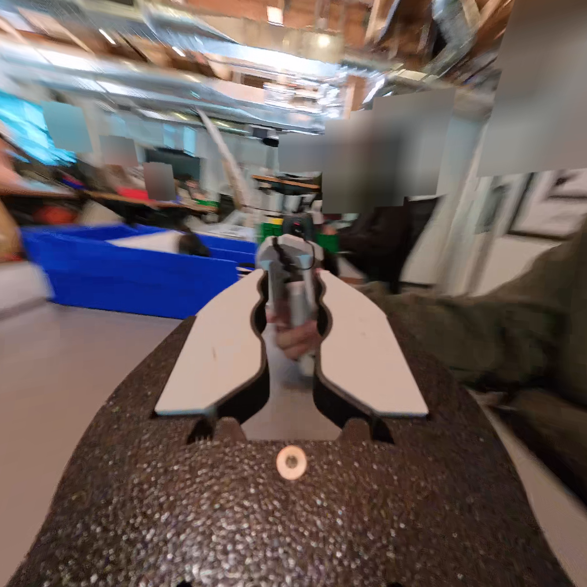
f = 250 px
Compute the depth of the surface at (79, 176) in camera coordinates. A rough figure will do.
286 centimeters.
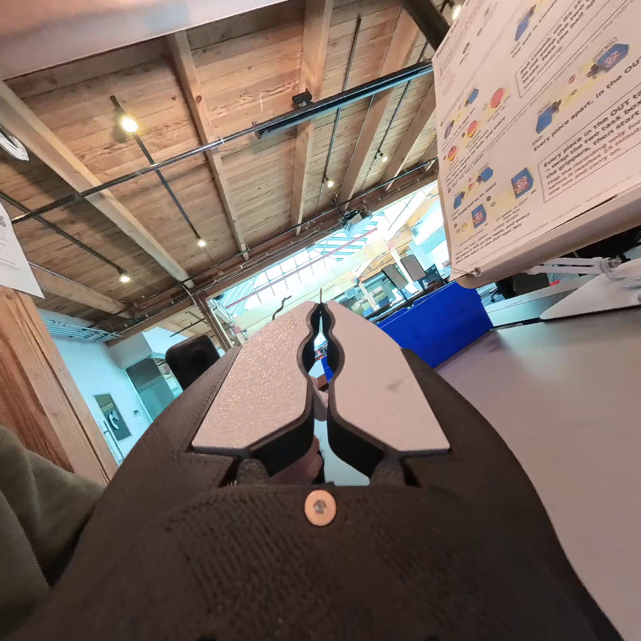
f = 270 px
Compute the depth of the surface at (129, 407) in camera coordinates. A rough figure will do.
459 centimeters.
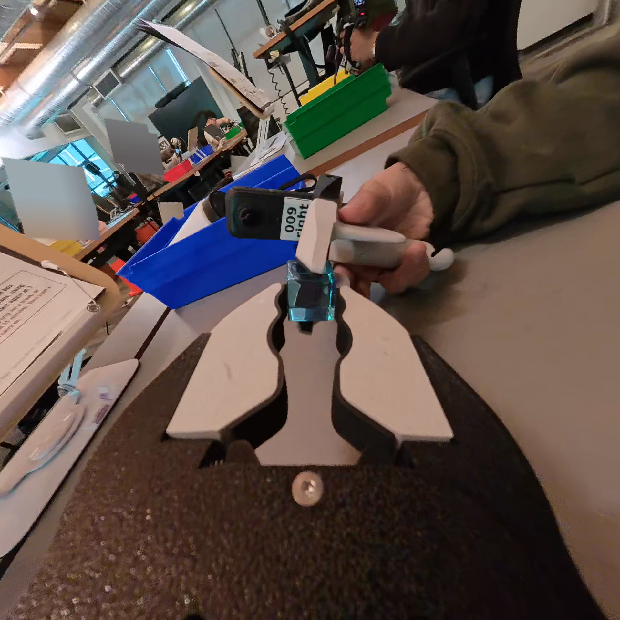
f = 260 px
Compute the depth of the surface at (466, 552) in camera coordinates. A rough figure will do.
4 centimeters.
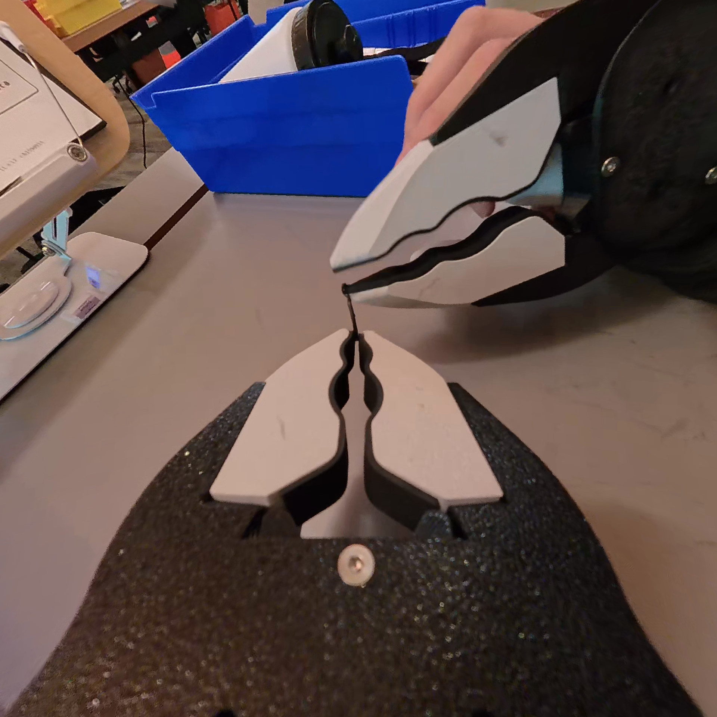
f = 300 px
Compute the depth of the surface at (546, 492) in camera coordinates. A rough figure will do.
6 centimeters.
